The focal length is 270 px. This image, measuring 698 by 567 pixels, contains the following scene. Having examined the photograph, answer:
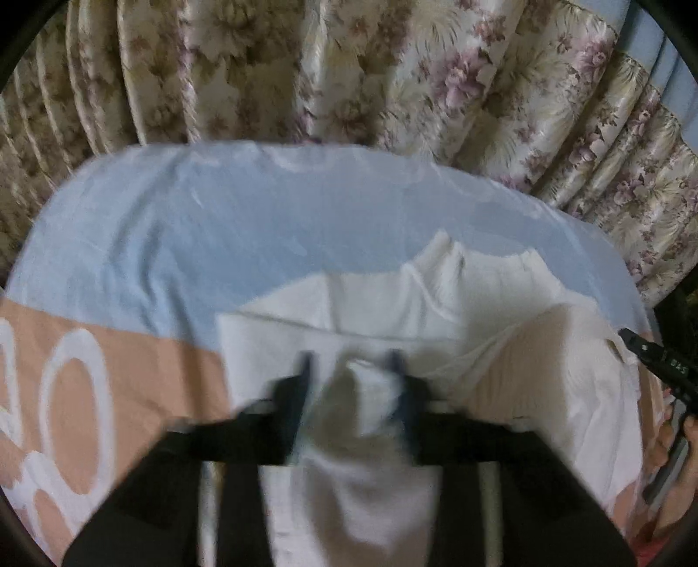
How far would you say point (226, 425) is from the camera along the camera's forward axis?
0.221ft

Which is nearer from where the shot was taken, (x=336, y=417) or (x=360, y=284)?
(x=336, y=417)

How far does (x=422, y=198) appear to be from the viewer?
0.261 meters

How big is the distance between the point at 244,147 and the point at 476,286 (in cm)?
27.6

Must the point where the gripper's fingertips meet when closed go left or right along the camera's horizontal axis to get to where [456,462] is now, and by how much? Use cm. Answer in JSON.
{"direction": "right", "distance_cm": 3.0}

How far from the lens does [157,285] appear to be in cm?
16.2

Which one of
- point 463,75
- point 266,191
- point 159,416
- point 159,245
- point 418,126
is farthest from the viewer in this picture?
point 418,126

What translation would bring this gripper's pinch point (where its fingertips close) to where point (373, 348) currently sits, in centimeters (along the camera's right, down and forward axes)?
(1.5, 0.3, 3.0)

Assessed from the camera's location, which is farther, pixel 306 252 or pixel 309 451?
pixel 306 252

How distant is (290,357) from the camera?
14.2 centimetres

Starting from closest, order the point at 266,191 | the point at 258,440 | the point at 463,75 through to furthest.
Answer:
the point at 258,440, the point at 266,191, the point at 463,75

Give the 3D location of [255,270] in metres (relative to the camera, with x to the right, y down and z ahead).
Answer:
(-0.068, -0.012, 0.186)

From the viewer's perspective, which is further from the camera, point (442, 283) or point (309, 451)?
point (442, 283)

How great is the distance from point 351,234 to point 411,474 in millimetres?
180

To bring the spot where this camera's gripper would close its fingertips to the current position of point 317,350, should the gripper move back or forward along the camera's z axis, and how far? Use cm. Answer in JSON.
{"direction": "forward", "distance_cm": 2.1}

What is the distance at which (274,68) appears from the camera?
0.362m

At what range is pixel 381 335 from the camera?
0.552 ft

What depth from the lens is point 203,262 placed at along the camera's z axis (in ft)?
0.591

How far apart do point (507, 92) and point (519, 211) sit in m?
0.298

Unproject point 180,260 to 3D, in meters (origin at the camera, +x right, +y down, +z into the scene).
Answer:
(-0.129, -0.020, 0.176)

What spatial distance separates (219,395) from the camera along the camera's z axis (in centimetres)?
13.7

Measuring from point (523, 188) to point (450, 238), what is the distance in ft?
1.230

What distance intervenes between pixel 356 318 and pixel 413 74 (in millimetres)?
451

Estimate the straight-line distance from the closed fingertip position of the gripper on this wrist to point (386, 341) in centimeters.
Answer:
4.3

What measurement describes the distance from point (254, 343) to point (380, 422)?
0.082 metres

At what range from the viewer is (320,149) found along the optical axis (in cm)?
27.2

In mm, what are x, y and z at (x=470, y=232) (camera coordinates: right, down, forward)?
(123, -56, 250)
